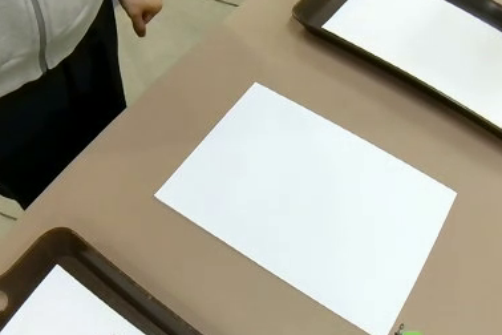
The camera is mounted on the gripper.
The true length of the white sheet @ column 334, row 214, not its pixel size, is 11.8 inches.
